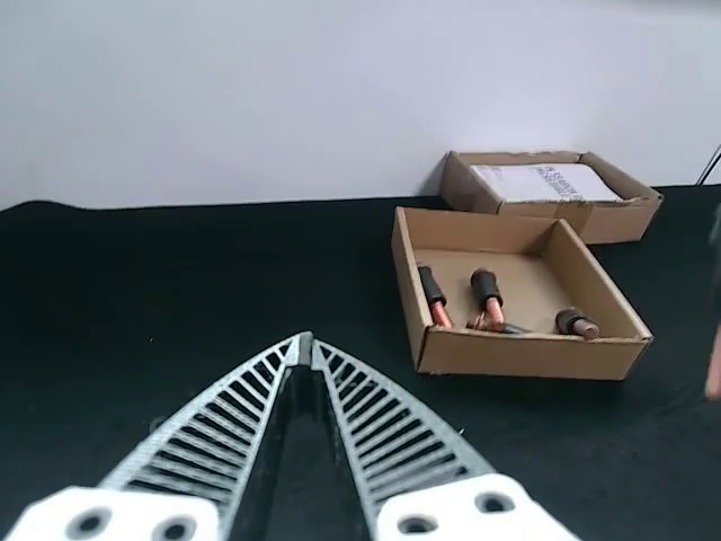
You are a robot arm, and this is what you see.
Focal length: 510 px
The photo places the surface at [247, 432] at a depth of 9.6 centimetres.
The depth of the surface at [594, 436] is 29.7 centimetres.
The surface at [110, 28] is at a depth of 37.4 centimetres.
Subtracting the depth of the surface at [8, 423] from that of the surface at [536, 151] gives 30.2 centimetres.
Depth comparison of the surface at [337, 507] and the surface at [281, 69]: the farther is the surface at [281, 69].
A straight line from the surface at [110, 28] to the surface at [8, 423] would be 27.8 centimetres long.
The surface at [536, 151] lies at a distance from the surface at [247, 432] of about 56.2 centimetres.
